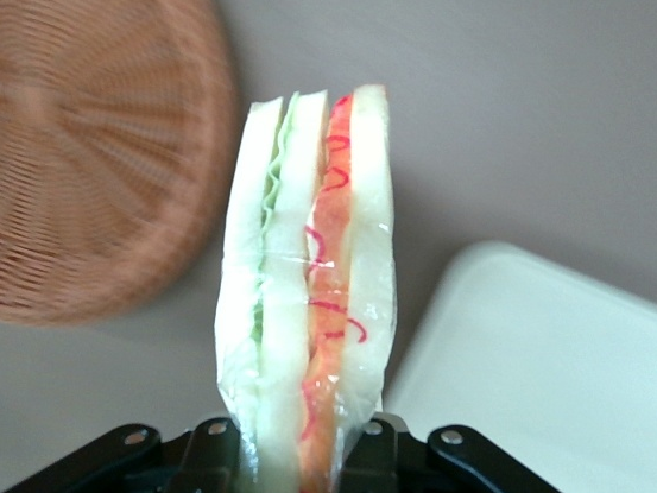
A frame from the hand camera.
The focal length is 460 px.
The point at x=348, y=283 or the tray @ x=576, y=392, which one's closer? the point at x=348, y=283
What depth would a depth sensor at the camera report for the basket @ x=65, y=131 in cm? around 32.3 cm
the point at x=71, y=374 or the sandwich @ x=310, y=298 nearer to camera the sandwich @ x=310, y=298
How far is the point at x=108, y=334 away from the basket @ x=65, y=131 in cm? around 16.0 cm
Need to know if the point at x=409, y=481 is further from the camera than the point at x=534, y=174. no
What's the distance from my viewpoint to the point at x=27, y=435 in cm? around 41.3 cm
Verify: the point at x=280, y=336 has smaller depth from the camera than the point at x=108, y=334. yes
Please give distance of the tray @ x=576, y=392 from the point at x=71, y=374. (Unit: cm) around 40.0 cm
